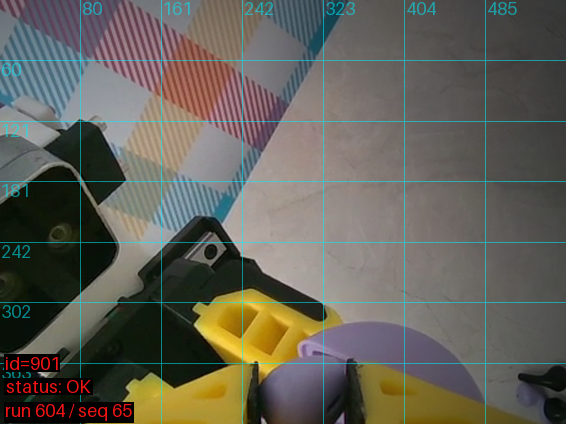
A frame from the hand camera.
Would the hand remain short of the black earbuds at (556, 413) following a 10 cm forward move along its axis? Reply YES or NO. YES
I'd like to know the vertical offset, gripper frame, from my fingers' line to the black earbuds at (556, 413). 18.0 cm down
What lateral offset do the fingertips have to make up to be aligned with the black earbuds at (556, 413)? 16.4 cm to the right
